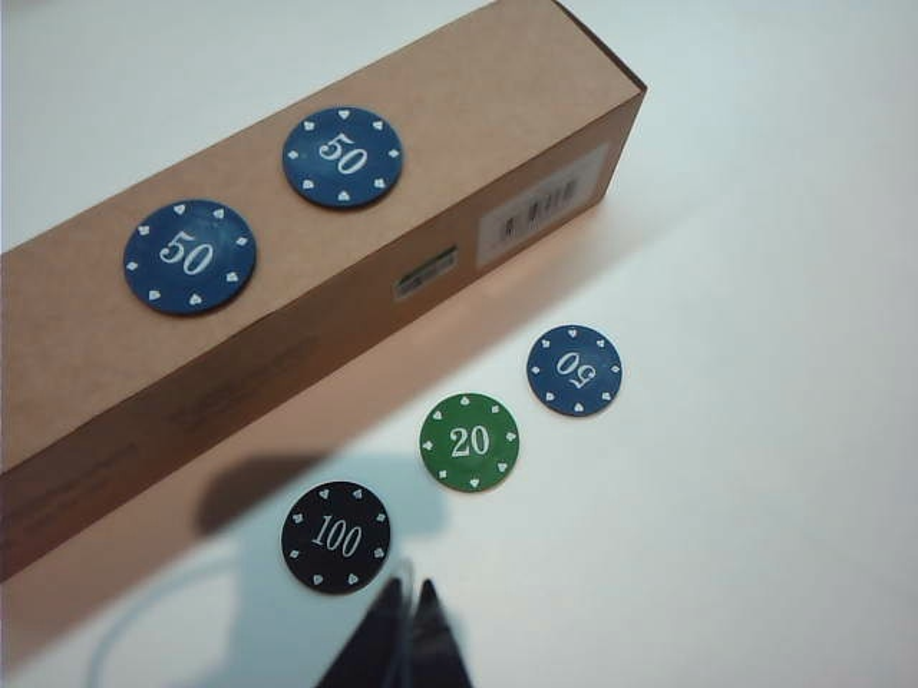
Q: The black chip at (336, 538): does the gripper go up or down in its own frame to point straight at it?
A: down
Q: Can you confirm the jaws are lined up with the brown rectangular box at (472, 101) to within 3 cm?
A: No
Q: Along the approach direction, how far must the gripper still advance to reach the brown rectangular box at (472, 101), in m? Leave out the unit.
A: 0.175
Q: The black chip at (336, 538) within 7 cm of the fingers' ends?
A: No
